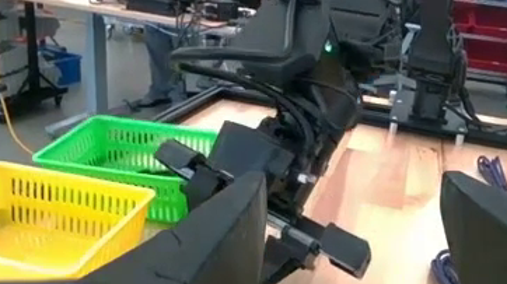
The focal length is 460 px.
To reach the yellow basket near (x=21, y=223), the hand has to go left.
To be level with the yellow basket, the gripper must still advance twenty-four centimetres.
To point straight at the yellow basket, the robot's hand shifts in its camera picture down.
